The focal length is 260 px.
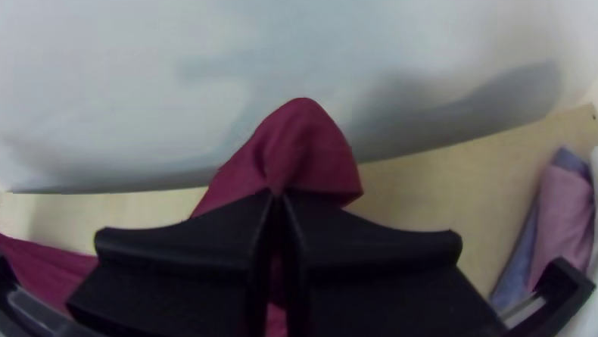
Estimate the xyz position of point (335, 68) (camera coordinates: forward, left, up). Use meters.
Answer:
(0.180, -0.028, 0.072)

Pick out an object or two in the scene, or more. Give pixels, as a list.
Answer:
- shirt (306, 141)

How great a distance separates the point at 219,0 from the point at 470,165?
0.22 metres

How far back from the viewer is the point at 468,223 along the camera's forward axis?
17.3cm

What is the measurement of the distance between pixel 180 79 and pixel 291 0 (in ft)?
0.32

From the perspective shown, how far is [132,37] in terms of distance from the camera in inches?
4.87

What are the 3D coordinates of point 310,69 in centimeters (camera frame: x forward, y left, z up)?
(17.7, -0.9, 7.1)

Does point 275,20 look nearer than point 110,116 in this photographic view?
Yes

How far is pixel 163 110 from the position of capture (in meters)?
0.19

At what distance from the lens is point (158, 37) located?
129 mm

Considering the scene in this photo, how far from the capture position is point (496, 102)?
25.4cm

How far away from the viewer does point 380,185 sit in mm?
200

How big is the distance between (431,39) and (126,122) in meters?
0.27

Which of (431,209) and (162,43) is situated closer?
(162,43)

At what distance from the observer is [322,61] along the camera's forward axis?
172 mm

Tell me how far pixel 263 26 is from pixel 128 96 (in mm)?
124

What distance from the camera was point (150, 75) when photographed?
15.6 centimetres

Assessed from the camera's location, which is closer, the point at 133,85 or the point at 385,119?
the point at 133,85
